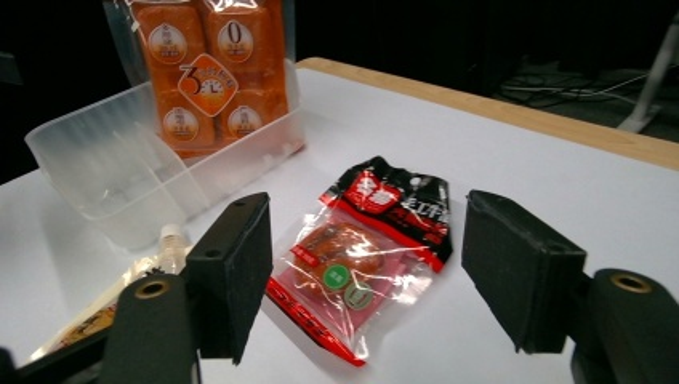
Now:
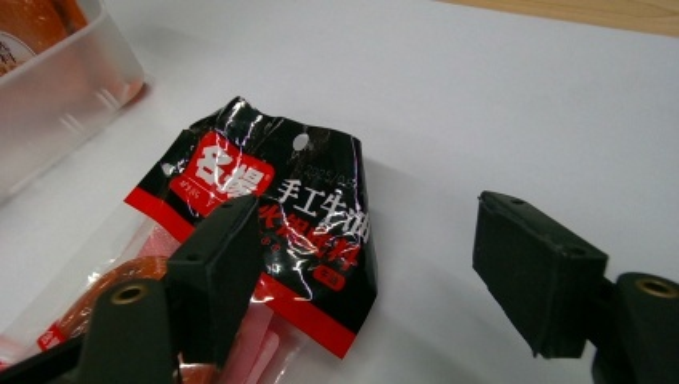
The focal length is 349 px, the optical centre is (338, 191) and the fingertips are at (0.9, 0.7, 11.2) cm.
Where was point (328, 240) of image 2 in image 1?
[432, 224]
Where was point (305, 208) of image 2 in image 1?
[418, 211]
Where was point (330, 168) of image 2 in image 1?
[432, 194]
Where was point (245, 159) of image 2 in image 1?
[384, 186]
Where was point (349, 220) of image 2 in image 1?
[442, 216]
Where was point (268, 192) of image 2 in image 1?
[397, 202]
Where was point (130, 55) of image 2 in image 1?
[303, 127]
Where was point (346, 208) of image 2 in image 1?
[441, 211]
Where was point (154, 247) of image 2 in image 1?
[341, 220]
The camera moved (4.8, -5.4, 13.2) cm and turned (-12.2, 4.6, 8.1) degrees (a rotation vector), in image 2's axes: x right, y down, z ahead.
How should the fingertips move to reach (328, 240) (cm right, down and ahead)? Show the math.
In image 1: (432, 224)
Lens distortion: small
Without the rotation = (432, 224) rotated by (12.2, -4.6, -8.1) degrees = (401, 138)
Shift in y = 138 - 240 = -102 px
Pixels from centre = 138 - 191 = -53 px
Depth = (focal length × move down - pixels from centre × move ahead) / shift = (349 × (-5.4) - (-53) × 13.2) / (-102) = (-1884.6 - (-699.6)) / (-102) = -1185 / (-102) = 11.6 cm
Right of the camera = (x - centre x) × depth / focal length = (328 - 338) × 11.6 / 349 = -0.3 cm
Down from the camera = (y - centre y) × depth / focal length = (240 - 191) × 11.6 / 349 = 1.6 cm
From the fingertips = (right, down, depth) - fingertips = (-0.3, 1.6, 11.6) - (0.9, 0.7, 11.2) = (-1.2, 0.9, 0.4) cm
Between the fingers? maybe
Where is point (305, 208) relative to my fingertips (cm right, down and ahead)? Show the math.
In image 1: (418, 211)
Lens distortion: small
Without the rotation = (418, 211) rotated by (12.2, -4.6, -8.1) degrees = (387, 127)
Shift in x = 387 - 305 = 82 px
Pixels from centre = 387 - 338 = 49 px
Depth = (focal length × move right - pixels from centre × move ahead) / shift = (349 × 4.8 - 49 × 13.2) / 82 = (1675.2 - 646.8) / 82 = 1028.4 / 82 = 12.5 cm
Right of the camera = (x - centre x) × depth / focal length = (305 - 338) × 12.5 / 349 = -1.2 cm
Down from the camera = (y - centre y) × depth / focal length = (208 - 191) × 12.5 / 349 = 0.6 cm
From the fingertips = (right, down, depth) - fingertips = (-1.2, 0.6, 12.5) - (0.9, 0.7, 11.2) = (-2.1, -0.1, 1.3) cm
Between the fingers? maybe
